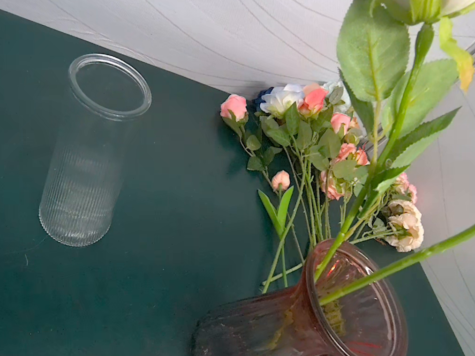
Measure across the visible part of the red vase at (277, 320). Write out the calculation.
Actual size ≈ 21.6 cm
Edges: (193, 336), (397, 299)
Size in the image = √((397 − 193)² + (336 − 299)²) = 207 px
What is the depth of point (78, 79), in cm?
25.2
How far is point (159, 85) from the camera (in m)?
0.599
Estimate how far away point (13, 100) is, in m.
0.440
